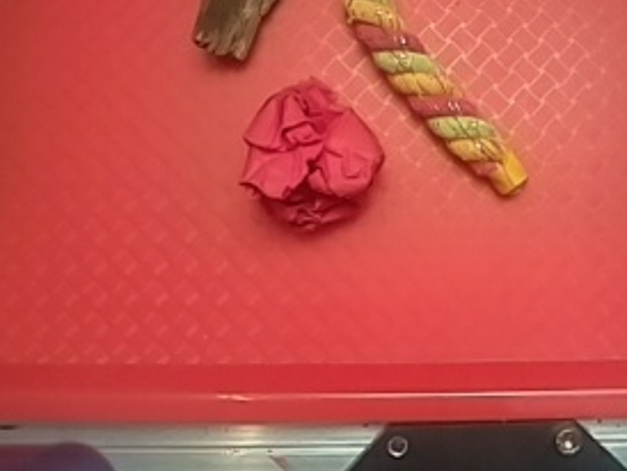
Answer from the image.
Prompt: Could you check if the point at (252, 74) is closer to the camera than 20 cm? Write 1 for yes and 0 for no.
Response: 0

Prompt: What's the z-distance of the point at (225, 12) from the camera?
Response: 28.0 cm

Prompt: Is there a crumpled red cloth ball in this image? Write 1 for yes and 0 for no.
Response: 1

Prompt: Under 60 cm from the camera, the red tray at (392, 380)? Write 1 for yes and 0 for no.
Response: 1

